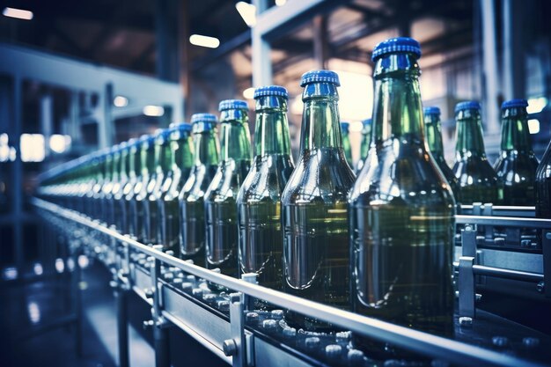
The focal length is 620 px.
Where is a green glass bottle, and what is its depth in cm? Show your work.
Location: (402, 206)
Edge pixels: (394, 40), (407, 325)
Size in pixels = √((407 − 394)² + (325 − 40)²) = 285 px
Actual size ≈ 18.1 cm
Depth = focal length × actual size ÷ size in pixels = 620 × 18.1 ÷ 285 = 39.4 cm
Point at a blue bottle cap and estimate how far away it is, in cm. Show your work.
Location: (397, 47)
Edge pixels: (373, 49), (419, 45)
Size in pixels = √((419 − 373)² + (49 − 45)²) = 46 px
Actual size ≈ 2.9 cm
Depth = focal length × actual size ÷ size in pixels = 620 × 2.9 ÷ 46 = 39.1 cm
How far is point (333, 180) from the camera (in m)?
0.480
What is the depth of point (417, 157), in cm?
40.3
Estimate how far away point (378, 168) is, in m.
0.403
